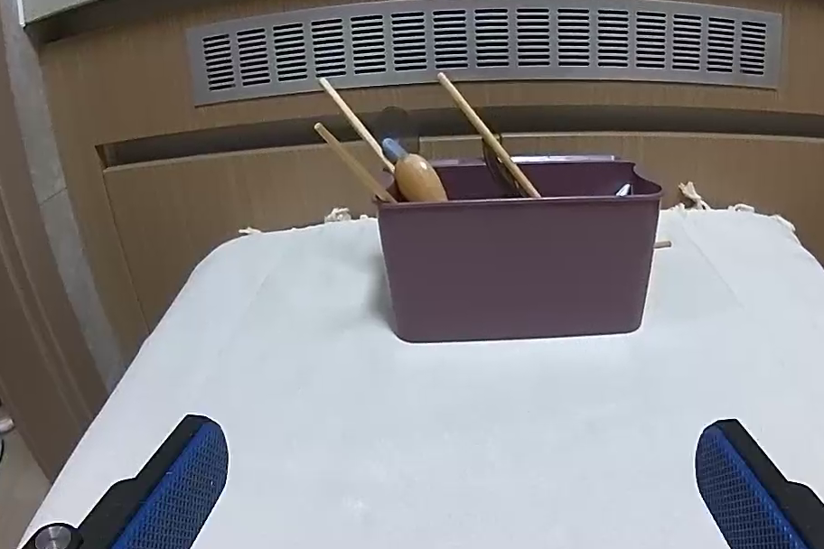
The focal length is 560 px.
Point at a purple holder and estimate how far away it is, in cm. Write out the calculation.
Position in the image: (480, 265)
Opposite edges: (383, 254), (654, 242)
Size in pixels = √((654 − 383)² + (254 − 242)²) = 271 px
Physical size ≈ 17.7 cm
Distance = focal length × physical size / size in pixels = 560 × 17.7 / 271 = 36.6 cm
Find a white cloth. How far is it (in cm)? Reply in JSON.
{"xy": [444, 546], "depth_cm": 23.3}
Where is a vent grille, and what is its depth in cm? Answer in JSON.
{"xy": [484, 37], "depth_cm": 47.3}
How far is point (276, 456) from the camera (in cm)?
28.6
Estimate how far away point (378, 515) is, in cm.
25.0
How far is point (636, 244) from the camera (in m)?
0.348
